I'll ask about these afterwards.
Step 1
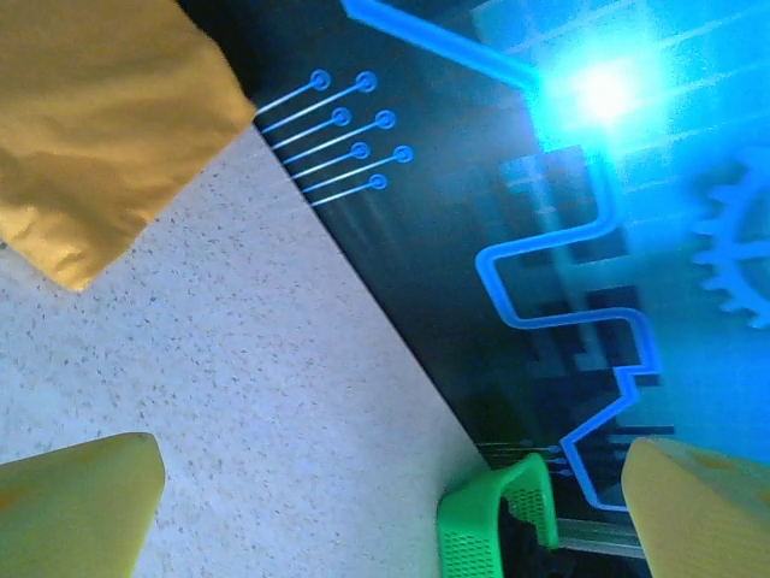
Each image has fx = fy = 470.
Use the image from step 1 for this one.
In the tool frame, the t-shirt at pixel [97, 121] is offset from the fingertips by 18 centimetres left, 3 centimetres up and 23 centimetres forward.
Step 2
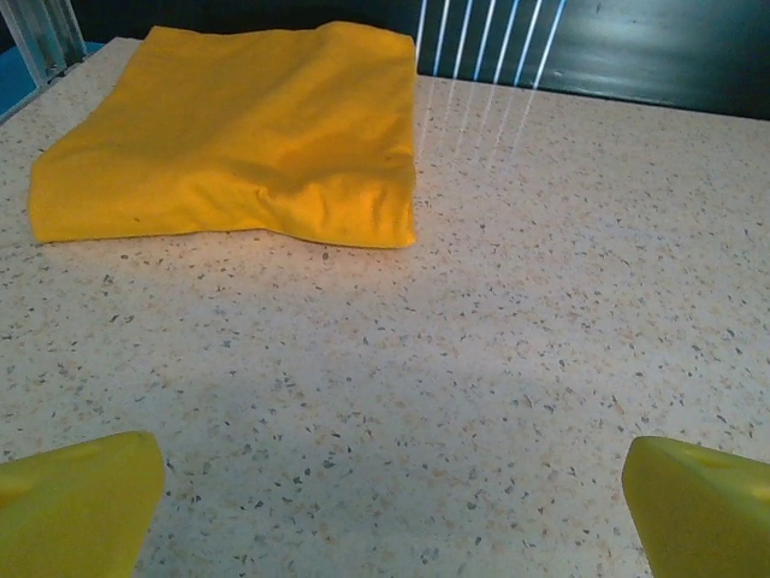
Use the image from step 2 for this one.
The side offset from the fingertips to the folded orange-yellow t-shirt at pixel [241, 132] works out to 8 centimetres left.
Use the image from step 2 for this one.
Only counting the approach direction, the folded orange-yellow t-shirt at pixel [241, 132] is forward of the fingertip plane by 18 centimetres.
